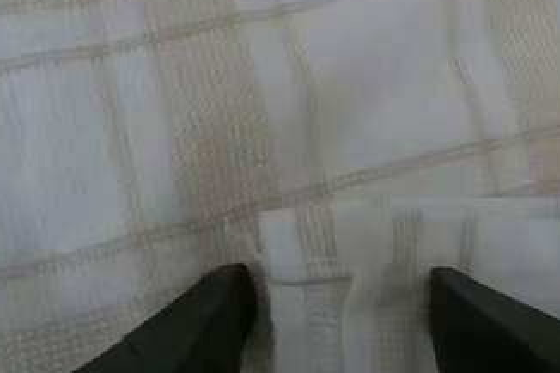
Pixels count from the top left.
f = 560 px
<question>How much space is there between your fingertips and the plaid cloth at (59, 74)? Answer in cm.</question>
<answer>roughly 7.3 centimetres</answer>
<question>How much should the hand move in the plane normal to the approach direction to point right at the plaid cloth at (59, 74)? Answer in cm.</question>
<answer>left: 5.7 centimetres, then up: 4.2 centimetres</answer>
